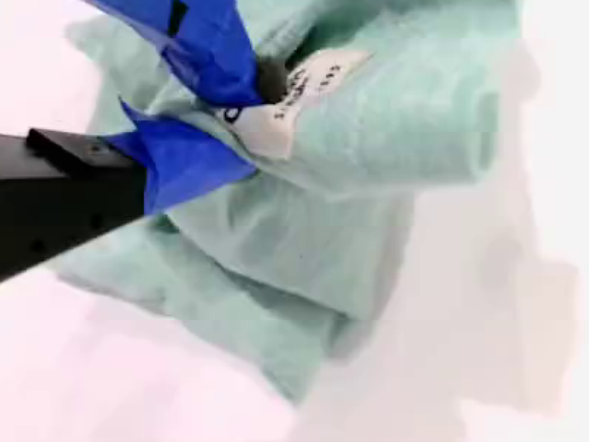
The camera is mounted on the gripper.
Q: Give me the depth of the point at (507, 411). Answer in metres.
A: 0.117 m
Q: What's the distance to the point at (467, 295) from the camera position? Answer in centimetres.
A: 12.6 cm
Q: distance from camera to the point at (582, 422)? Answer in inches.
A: 4.3 in
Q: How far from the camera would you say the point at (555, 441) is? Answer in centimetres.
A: 11.2 cm
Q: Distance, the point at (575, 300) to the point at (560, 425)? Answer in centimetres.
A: 2.4 cm
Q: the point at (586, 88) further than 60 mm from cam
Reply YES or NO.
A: YES
